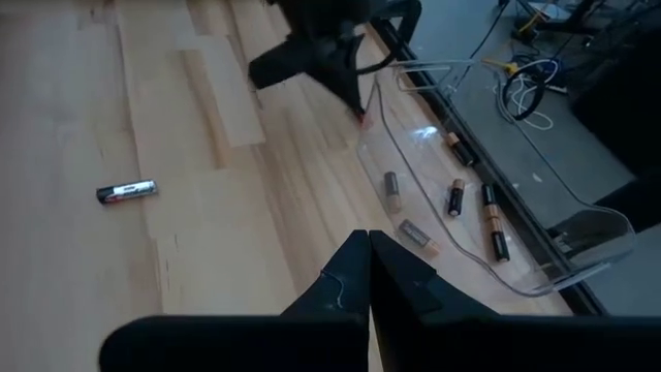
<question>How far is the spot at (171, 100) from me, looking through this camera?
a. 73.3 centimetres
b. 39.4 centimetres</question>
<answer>b. 39.4 centimetres</answer>
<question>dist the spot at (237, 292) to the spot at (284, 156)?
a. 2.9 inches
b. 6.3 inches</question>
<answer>b. 6.3 inches</answer>
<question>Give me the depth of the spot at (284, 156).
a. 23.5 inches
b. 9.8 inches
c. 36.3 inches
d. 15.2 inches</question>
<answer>d. 15.2 inches</answer>
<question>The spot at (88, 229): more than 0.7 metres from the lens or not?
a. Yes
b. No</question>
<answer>b. No</answer>
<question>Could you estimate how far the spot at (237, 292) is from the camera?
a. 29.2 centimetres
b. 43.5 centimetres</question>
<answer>a. 29.2 centimetres</answer>
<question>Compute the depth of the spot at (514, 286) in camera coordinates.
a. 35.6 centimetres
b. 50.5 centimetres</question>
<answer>a. 35.6 centimetres</answer>
